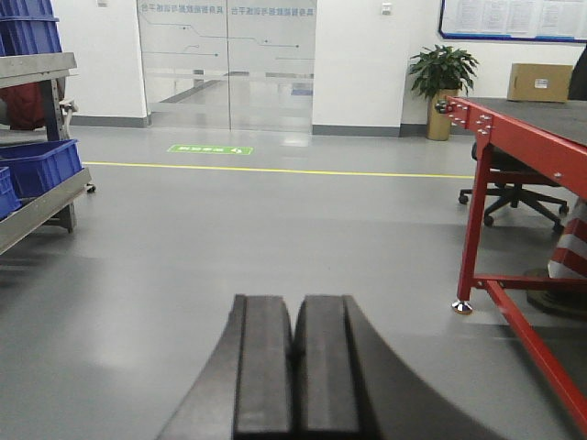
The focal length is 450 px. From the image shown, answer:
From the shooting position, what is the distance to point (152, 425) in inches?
48.75

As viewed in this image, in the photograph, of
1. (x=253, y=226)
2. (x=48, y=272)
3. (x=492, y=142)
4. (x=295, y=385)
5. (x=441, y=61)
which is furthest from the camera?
(x=441, y=61)

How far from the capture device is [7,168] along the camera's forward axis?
172.2cm

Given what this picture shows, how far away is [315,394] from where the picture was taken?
7.8cm

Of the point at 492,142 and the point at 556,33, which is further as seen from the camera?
the point at 556,33

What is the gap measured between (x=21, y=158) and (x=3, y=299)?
0.610 meters

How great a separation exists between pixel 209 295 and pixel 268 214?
0.919 m

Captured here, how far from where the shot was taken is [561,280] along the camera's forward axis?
68.24 inches

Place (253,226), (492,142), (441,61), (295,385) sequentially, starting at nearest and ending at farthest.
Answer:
(295,385)
(492,142)
(253,226)
(441,61)

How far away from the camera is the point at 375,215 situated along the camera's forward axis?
269.1 cm

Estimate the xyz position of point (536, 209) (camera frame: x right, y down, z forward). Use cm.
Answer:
(137.3, 2.1, 257.8)

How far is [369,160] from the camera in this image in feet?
12.698

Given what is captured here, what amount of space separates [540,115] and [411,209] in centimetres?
128.5

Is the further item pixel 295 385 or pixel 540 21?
pixel 540 21

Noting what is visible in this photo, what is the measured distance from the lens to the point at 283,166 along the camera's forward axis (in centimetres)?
367.6

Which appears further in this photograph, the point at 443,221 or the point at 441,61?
the point at 441,61

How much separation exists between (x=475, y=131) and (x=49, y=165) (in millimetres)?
1710

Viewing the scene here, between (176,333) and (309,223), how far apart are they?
1.145 meters

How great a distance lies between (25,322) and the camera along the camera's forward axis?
1662 millimetres

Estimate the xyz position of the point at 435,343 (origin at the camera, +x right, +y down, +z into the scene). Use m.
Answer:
(0.494, 0.483, 1.589)

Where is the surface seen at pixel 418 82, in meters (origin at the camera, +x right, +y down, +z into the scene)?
(1.271, -1.265, 4.616)

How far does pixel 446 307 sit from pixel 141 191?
2.121 m

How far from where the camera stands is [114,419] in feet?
4.116
